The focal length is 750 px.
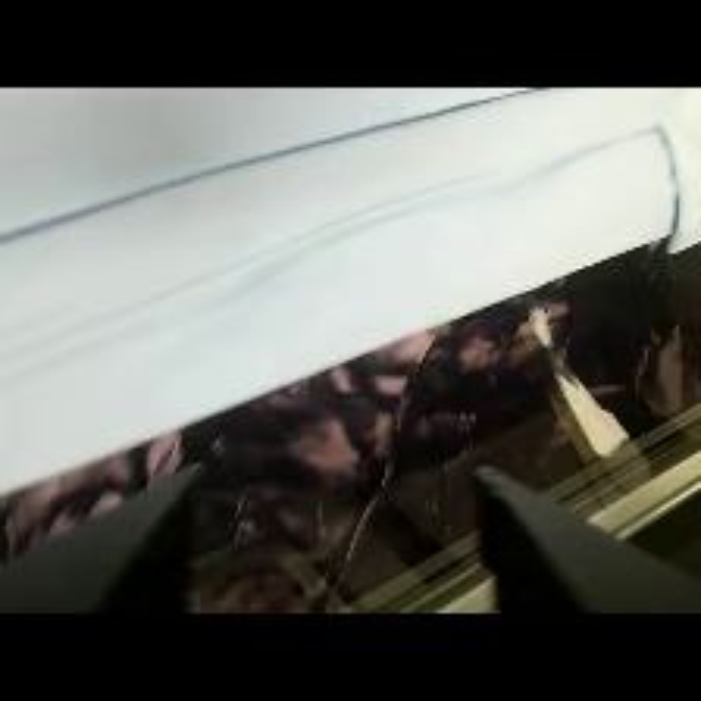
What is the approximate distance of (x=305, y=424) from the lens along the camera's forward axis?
16.81 inches

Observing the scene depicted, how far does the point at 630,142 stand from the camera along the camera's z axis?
479 mm

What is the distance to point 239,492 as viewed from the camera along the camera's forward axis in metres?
0.420

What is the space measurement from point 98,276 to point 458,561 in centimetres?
32.0

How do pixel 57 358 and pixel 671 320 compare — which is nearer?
pixel 57 358

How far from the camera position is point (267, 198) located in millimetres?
372

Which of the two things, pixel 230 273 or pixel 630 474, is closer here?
pixel 230 273

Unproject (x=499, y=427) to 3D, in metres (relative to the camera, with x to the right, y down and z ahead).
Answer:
(0.115, 0.044, 0.504)

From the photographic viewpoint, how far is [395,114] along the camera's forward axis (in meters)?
0.391

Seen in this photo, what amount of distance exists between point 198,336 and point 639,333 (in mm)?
335

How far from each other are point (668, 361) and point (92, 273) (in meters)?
0.433

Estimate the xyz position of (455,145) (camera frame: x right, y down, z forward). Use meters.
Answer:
(0.071, -0.121, 0.417)

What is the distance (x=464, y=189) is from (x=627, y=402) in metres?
0.235

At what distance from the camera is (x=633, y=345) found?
1.786 feet

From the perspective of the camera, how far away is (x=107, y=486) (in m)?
0.379

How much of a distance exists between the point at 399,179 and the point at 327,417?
0.139 m

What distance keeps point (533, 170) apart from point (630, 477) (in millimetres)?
275

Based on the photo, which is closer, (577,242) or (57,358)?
(57,358)

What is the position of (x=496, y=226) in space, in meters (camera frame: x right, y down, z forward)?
(0.101, -0.081, 0.450)

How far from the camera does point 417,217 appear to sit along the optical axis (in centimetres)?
42.0

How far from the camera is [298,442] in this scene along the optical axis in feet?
1.409
